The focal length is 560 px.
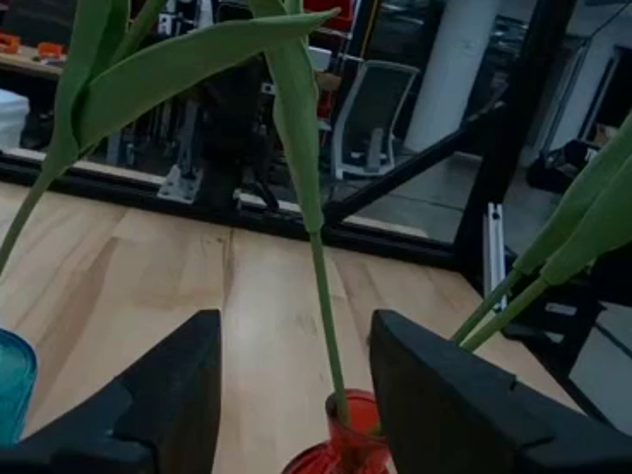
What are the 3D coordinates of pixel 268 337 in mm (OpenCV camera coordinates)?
(-44, 90, 492)

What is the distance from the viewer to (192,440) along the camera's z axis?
0.242ft

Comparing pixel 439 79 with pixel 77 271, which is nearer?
pixel 77 271

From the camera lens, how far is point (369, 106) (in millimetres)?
2840

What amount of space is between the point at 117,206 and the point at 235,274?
22.1 cm

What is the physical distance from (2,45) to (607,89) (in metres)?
3.595

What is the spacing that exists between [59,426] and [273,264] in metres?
0.596

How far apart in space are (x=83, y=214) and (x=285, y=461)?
0.441 m

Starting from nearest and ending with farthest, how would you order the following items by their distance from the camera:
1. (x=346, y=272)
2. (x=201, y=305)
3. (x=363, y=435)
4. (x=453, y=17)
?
1. (x=363, y=435)
2. (x=201, y=305)
3. (x=346, y=272)
4. (x=453, y=17)

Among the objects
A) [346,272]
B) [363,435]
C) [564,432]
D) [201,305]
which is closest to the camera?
[564,432]

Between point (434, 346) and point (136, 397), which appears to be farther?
point (434, 346)

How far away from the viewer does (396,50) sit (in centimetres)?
416.4

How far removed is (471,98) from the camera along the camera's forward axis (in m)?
4.308

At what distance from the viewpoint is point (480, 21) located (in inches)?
164.38

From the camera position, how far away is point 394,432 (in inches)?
3.77

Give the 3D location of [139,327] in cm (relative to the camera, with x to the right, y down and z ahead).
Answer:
(-14.9, 7.7, 45.3)

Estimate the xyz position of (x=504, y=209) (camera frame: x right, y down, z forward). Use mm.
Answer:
(256, -37, 796)

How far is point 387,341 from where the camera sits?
9.8 centimetres

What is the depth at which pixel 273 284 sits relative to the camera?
0.602 m

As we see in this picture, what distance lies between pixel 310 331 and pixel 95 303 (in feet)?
0.654

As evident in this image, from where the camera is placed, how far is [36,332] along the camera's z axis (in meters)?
0.409

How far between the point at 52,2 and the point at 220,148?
9.147 feet

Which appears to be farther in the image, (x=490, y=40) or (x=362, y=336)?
(x=490, y=40)
